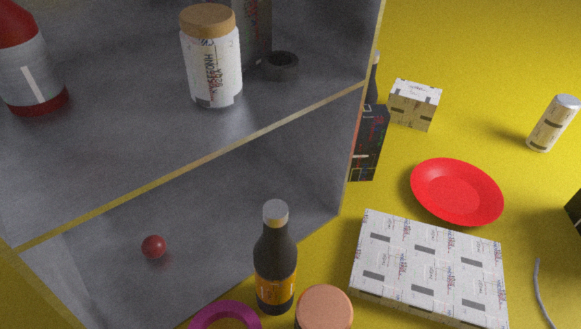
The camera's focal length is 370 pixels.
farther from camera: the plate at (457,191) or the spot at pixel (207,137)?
plate at (457,191)
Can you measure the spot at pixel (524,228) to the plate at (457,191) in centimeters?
13.5
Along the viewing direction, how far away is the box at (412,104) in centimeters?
86.0
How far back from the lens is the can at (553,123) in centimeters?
79.6
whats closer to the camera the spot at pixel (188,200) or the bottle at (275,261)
bottle at (275,261)
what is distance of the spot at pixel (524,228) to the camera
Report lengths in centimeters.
70.3
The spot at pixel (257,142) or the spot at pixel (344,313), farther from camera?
spot at pixel (257,142)
